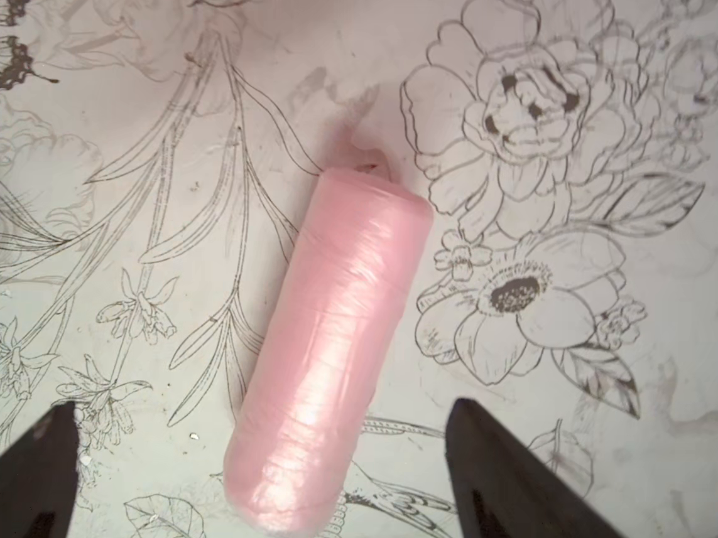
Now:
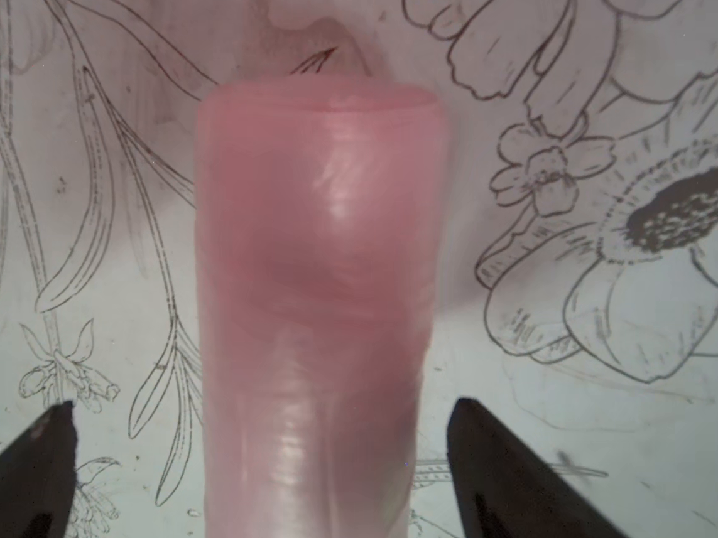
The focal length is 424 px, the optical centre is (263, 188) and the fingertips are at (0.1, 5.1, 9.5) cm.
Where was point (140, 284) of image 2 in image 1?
[221, 261]
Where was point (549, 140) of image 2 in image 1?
[465, 242]
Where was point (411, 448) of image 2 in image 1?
[368, 404]
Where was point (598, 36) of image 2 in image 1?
[494, 200]
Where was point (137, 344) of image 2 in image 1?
[203, 300]
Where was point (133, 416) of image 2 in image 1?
[178, 352]
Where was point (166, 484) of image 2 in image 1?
[181, 410]
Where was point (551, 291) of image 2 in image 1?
[451, 322]
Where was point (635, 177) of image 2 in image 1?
[498, 271]
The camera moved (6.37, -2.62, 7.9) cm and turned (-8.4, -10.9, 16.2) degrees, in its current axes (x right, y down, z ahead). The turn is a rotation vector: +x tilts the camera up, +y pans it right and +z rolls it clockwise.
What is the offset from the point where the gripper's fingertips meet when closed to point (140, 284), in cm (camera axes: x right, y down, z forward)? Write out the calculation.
Same point in image 1: (221, 261)
Lens distortion: small
Without the rotation = (221, 261) rotated by (8.4, 10.9, -16.2) degrees = (314, 196)
Shift in x = 314 − 140 = 174 px
Pixels from centre = 314 − 263 = 51 px
Depth = (focal length × move right − pixels from centre × move ahead) / shift = (424 × 6.37 − 51 × 7.9) / 174 = (2700.88 − 402.9) / 174 = 2297.98 / 174 = 13.2 cm
Right of the camera ≈ -3.8 cm
Down from the camera ≈ 2.8 cm
Offset = (right, down, depth) − fingertips = (-3.8, 2.8, 13.2) − (0.1, 5.1, 9.5) = (-3.9, -2.3, 3.7) cm
Is that point where the fingertips would close? no
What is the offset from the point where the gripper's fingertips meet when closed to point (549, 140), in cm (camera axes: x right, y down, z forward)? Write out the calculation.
Same point in image 1: (465, 242)
Lens distortion: small, but non-square pixels can throw off triangulation
Depth ≈ 9.9 cm
Right of the camera = (x − centre x) × depth / focal length = (549 − 263) × 9.9 / 424 = 6.7 cm
Down from the camera = (y − centre y) × depth / focal length = (140 − 188) × 9.9 / 424 = -1.1 cm
Offset = (right, down, depth) − fingertips = (6.7, -1.1, 9.9) − (0.1, 5.1, 9.5) = (6.6, -6.2, 0.4) cm
Is that point where the fingertips would close? no
